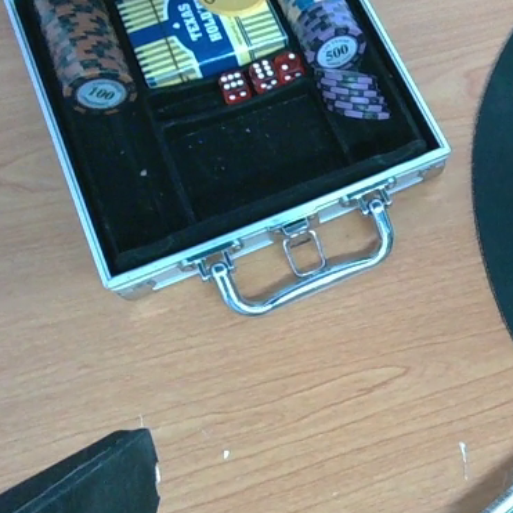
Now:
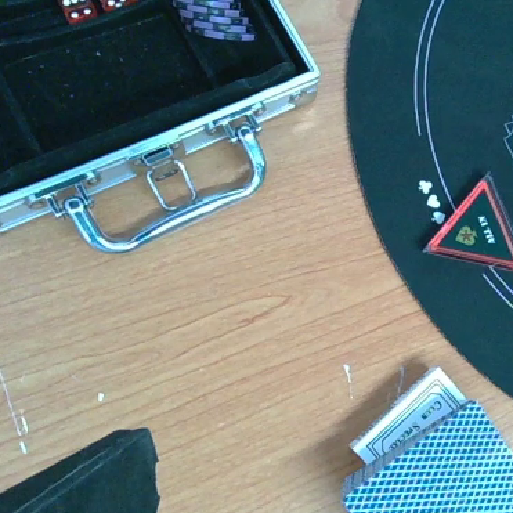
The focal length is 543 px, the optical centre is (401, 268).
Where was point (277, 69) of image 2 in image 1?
[409, 146]
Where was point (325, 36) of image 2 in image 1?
[454, 112]
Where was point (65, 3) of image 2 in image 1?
[226, 87]
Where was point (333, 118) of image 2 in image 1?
[459, 191]
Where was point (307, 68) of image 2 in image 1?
[438, 145]
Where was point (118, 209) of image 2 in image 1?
[254, 273]
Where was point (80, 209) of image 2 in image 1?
[224, 273]
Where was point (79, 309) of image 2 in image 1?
[213, 366]
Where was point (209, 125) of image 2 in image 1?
[343, 198]
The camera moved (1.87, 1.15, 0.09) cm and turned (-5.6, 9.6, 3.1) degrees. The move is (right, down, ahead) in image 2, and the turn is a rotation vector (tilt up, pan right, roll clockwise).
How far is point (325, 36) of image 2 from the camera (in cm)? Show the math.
Same point in image 1: (454, 112)
Lens distortion: small
With the camera's turn undone = (454, 112) rotated by (5.6, -9.6, -3.1) degrees = (353, 53)
Shift in x = 353 - 325 = 28 px
Pixels from centre = 353 - 401 = -48 px
Depth = (focal length · move right - pixels from centre · move ahead) / shift = (543 · 1.87 - (-48) · 0.09) / 28 = (1015.41 - (-4.32)) / 28 = 1019.73 / 28 = 36.4 cm
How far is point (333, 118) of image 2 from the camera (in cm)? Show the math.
Same point in image 1: (459, 191)
Lens distortion: small
With the camera's turn undone = (459, 191) rotated by (5.6, -9.6, -3.1) degrees = (362, 136)
Shift in x = 362 - 333 = 29 px
Pixels from centre = 362 - 401 = -39 px
Depth = (focal length · move right - pixels from centre · move ahead) / shift = (543 · 1.87 - (-39) · 0.09) / 29 = (1015.41 - (-3.51)) / 29 = 1018.92 / 29 = 35.1 cm
